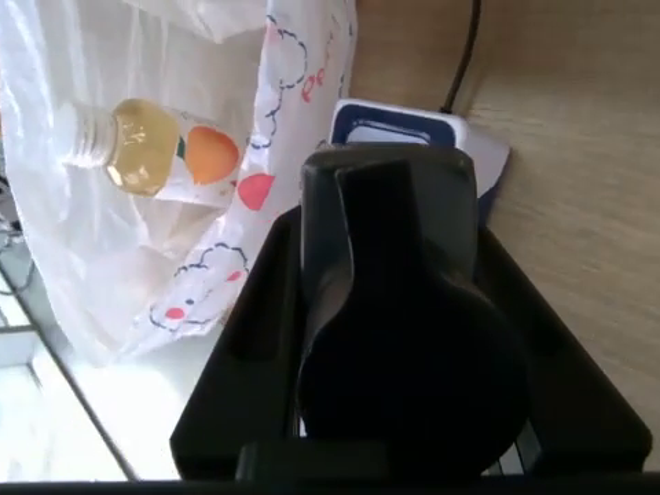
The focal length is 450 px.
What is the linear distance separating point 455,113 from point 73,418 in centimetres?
263.3

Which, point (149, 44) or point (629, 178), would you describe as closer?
point (629, 178)

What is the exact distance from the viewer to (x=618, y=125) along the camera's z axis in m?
0.239

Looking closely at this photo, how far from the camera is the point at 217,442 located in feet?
0.224

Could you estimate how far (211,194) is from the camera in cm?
33.0

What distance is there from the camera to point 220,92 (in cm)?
41.6

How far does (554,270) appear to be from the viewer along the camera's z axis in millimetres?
250

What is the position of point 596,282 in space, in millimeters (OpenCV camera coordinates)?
(142, 19, 237)

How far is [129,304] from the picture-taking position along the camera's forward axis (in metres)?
0.385

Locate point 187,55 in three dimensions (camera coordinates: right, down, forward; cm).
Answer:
(-12.6, -17.1, 39.9)

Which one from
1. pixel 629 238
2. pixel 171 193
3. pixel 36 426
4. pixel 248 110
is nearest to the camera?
pixel 629 238

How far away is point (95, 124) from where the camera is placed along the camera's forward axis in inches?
10.60

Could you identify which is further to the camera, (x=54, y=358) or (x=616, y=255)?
(x=54, y=358)

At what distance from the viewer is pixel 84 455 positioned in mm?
2191

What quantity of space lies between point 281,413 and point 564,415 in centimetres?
4.6

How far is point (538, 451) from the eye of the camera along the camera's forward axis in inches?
2.68

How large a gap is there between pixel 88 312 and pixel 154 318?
0.087 m

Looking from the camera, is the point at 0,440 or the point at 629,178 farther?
the point at 0,440

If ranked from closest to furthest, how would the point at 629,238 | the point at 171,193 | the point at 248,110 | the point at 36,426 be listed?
1. the point at 629,238
2. the point at 171,193
3. the point at 248,110
4. the point at 36,426

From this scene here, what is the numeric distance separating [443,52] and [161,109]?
197 mm

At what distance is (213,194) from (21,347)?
3.052 m

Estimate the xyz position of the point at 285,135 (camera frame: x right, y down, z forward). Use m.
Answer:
(-0.027, -0.069, 0.276)
